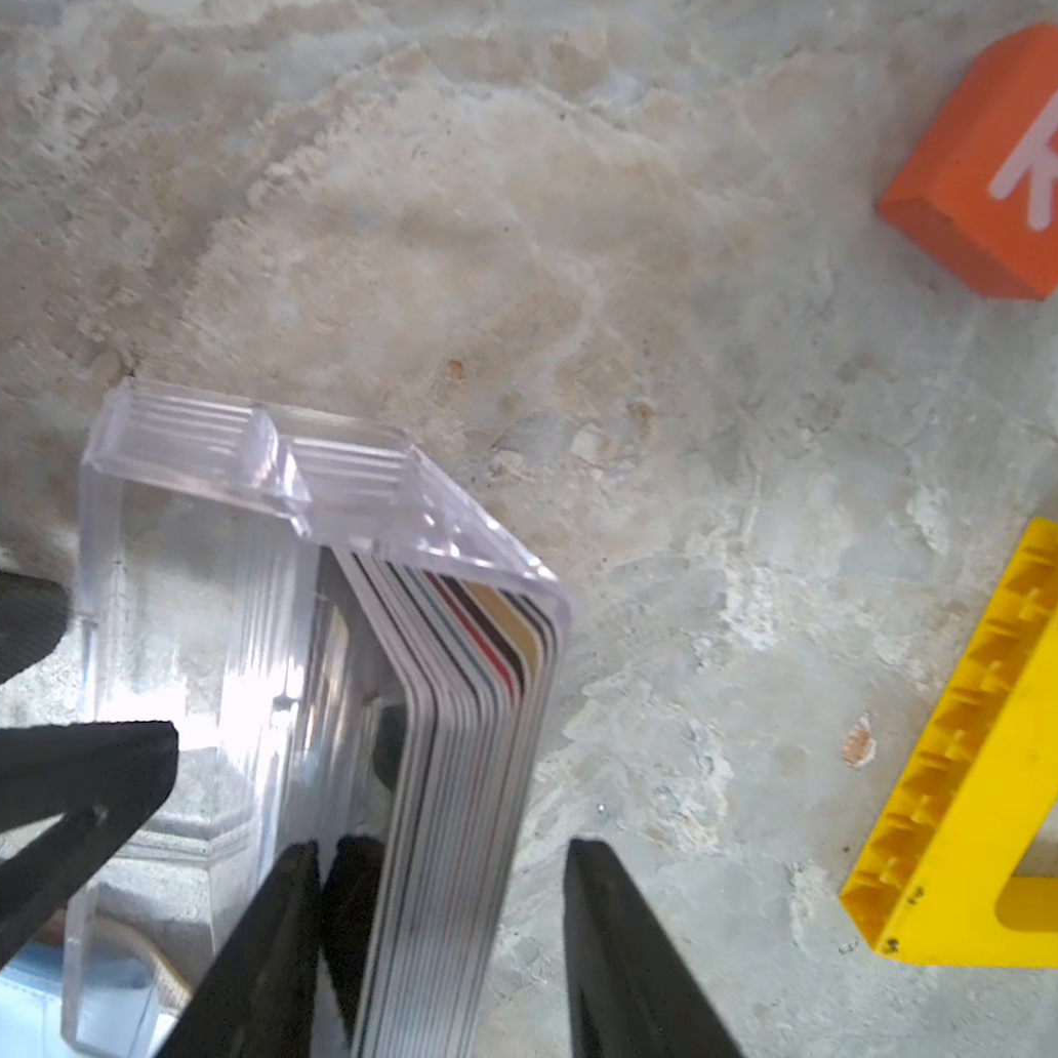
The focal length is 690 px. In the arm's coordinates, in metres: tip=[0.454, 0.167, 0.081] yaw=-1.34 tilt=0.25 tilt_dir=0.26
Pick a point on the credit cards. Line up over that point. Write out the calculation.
Credit cards: pixel (453, 680)
Where the gripper would land: (436, 886)
Gap right in the image ≈ 0.002 m
Gap up in the image ≈ 0.033 m
Image right, in the arm's axes = (cos(yaw), sin(yaw)) = (cos(-1.34), sin(-1.34)) = (0.229, -0.973)
Image up, in the arm's axes = (-sin(yaw), cos(yaw)) = (0.973, 0.229)
Move = gap right × image right + gap up × image up = 0.002 × (0.229, -0.973) + 0.033 × (0.973, 0.229) = (0.033, 0.006) m
Goal = tip + move = (0.454, 0.167) + (0.033, 0.006) = (0.487, 0.173) m
Distance to move = √(0.033² + 0.006²) = 0.034 m
Lined up before moving (within 0.02 m)? 0.034 ≥ 0.02, so no
